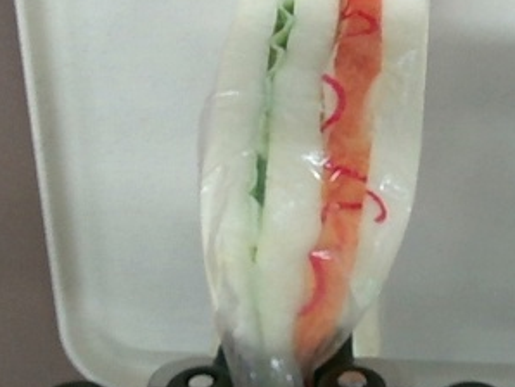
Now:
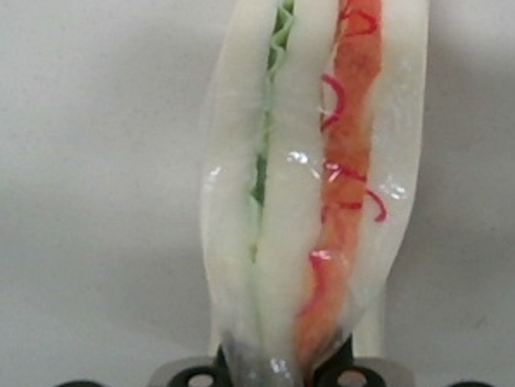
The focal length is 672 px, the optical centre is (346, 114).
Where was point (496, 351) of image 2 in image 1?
out of view
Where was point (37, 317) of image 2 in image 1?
hidden
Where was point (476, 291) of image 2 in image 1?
out of view
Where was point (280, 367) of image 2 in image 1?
moved
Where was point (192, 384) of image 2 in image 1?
on the gripper
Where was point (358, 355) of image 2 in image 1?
on the gripper
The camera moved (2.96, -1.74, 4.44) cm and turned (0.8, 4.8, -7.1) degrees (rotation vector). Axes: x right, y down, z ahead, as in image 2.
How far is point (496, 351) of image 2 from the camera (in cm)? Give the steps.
Same point in image 1: out of view, so can't triangulate
Estimated depth ≈ 23.9 cm
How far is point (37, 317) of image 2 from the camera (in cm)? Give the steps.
Same point in image 1: hidden, so can't triangulate
Estimated depth ≈ 23.7 cm
